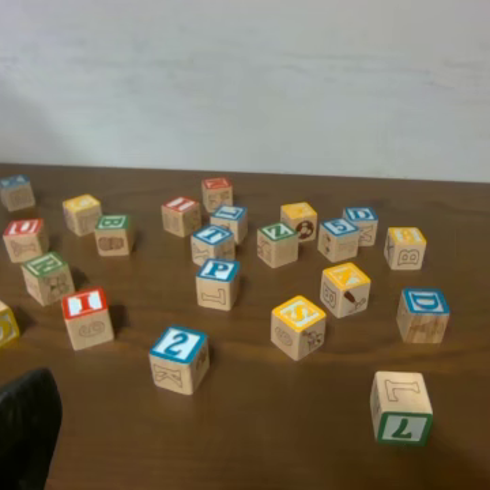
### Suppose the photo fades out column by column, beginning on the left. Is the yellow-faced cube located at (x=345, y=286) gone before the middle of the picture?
No.

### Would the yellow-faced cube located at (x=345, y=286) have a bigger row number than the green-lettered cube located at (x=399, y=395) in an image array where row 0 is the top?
No.

